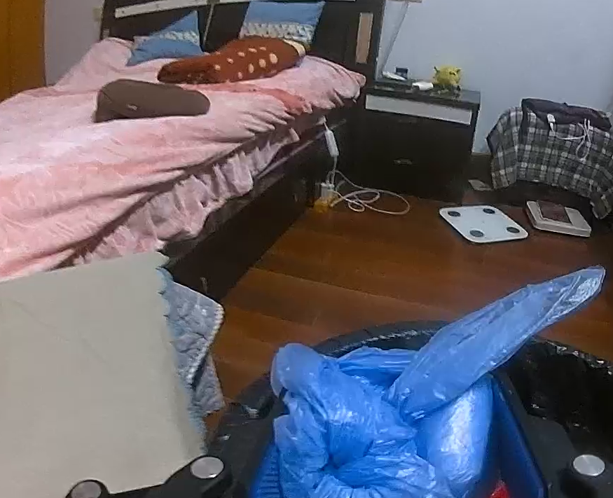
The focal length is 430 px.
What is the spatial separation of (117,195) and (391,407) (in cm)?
81.0

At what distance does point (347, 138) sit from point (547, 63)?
102.7 centimetres

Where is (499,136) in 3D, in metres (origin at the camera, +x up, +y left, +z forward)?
(0.511, -0.826, 1.710)

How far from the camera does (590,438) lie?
270 millimetres

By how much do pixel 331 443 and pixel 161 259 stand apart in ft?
1.353

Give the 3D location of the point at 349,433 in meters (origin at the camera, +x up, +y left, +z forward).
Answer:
(-0.041, -0.009, 0.090)

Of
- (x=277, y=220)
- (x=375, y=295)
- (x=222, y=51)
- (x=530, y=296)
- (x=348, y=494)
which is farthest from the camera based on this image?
(x=222, y=51)

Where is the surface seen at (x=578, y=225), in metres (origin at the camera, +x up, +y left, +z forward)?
(0.117, -1.153, 1.578)

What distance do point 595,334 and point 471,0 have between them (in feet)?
5.246

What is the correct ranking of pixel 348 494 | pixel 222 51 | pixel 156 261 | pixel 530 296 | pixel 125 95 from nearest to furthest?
1. pixel 348 494
2. pixel 530 296
3. pixel 156 261
4. pixel 125 95
5. pixel 222 51

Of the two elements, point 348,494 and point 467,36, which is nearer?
point 348,494

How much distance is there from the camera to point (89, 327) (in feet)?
1.156

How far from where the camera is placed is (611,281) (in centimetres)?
125.5

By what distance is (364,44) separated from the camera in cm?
192.1

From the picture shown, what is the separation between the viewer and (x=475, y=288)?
4.095 feet

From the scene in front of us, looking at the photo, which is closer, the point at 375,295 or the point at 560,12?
the point at 375,295

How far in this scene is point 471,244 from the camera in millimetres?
1493

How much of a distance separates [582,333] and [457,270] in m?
0.457

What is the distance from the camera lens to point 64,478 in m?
0.220

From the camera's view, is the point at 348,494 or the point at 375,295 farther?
the point at 375,295

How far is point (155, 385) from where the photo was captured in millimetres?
299

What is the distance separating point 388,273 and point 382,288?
3.30 inches

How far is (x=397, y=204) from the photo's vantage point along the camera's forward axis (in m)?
1.789
